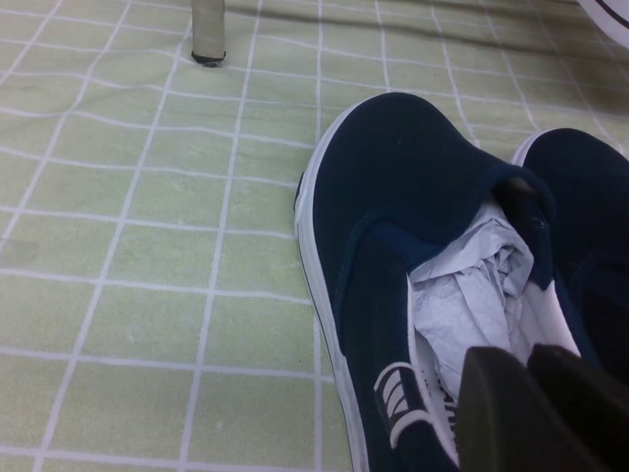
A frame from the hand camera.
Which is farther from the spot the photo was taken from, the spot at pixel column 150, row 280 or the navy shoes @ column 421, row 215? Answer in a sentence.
Of the pair the spot at pixel column 150, row 280 and the navy shoes @ column 421, row 215, the one farther out is the spot at pixel column 150, row 280.
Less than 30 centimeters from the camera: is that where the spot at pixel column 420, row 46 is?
Nope
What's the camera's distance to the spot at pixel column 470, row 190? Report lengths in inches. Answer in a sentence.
From where the picture was taken, the spot at pixel column 470, row 190 is about 8.3 inches away.
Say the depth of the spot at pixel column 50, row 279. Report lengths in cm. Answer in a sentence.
The spot at pixel column 50, row 279 is at a depth of 26.0 centimeters.
